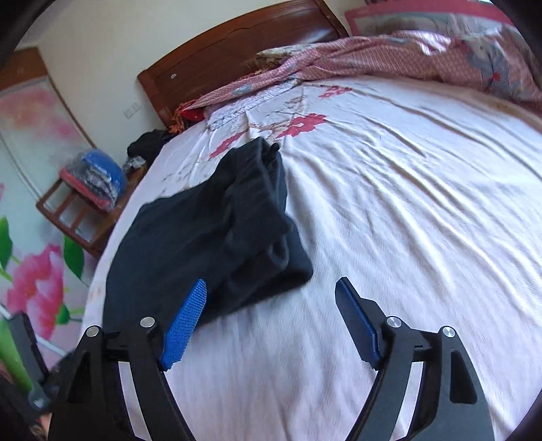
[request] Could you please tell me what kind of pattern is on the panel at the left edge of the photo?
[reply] Large pink flowers with green leaves
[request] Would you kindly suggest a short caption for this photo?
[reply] Gripper reaching toward dark folded fabric
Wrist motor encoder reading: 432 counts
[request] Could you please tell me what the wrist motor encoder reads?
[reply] The wrist motor encoder reads 432 counts.
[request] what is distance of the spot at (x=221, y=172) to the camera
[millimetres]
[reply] around 225 mm
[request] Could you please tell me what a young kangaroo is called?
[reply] A young kangaroo is called a joey.
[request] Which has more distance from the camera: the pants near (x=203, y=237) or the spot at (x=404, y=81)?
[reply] the spot at (x=404, y=81)
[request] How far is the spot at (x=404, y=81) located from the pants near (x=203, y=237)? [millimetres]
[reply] around 603 mm
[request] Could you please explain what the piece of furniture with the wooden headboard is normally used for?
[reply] It is normally used for sleeping or resting.
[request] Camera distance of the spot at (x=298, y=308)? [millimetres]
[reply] around 159 mm
